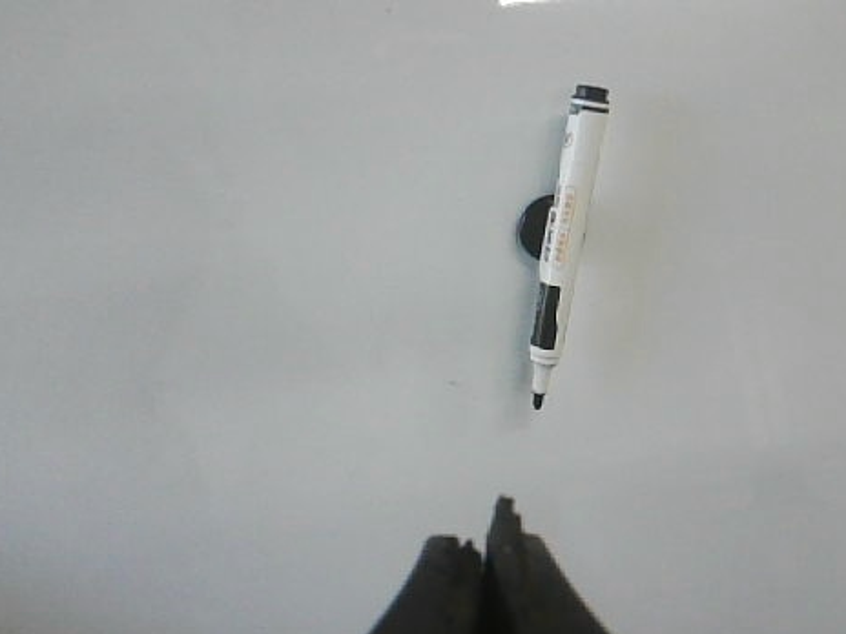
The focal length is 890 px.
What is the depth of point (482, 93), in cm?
37.1
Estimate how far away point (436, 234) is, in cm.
39.1
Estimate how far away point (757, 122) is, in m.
0.381
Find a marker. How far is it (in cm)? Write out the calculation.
Location: (589, 101)
Opposite edges: (532, 400), (593, 85)
Span in pixels = sqrt((593 - 532)**2 + (400 - 85)**2) = 321 px
True span ~ 13.5 cm
Depth = focal length * true span / span in pixels = 890 * 13.5 / 321 = 37.4 cm
